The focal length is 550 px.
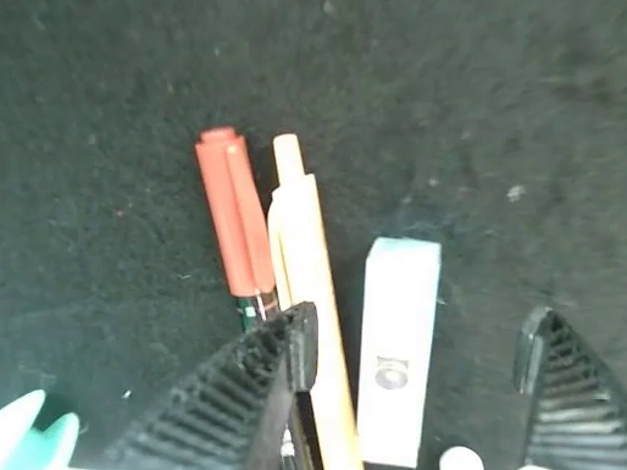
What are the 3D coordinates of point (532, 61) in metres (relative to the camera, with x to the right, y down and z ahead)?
(0.053, -0.042, 0.130)

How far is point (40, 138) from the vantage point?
159mm

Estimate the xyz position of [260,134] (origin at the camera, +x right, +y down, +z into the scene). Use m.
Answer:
(-0.014, -0.026, 0.147)

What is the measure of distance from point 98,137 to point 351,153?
7.0 centimetres

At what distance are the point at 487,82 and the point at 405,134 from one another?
23mm

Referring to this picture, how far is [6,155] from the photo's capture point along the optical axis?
6.38 inches

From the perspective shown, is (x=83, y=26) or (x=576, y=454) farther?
(x=83, y=26)

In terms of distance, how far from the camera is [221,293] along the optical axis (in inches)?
6.35

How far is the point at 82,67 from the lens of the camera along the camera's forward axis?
151mm

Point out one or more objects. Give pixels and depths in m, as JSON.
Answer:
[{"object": "white eraser", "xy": [397, 353], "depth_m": 0.147}, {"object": "yellow pen", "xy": [311, 280], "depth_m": 0.141}]

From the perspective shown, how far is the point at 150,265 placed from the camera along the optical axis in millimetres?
163

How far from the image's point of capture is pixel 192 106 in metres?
0.15

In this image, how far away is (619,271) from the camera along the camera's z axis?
139mm

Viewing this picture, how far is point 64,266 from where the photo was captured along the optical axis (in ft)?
0.55

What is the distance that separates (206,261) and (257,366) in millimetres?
54

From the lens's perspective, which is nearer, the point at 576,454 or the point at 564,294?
the point at 576,454
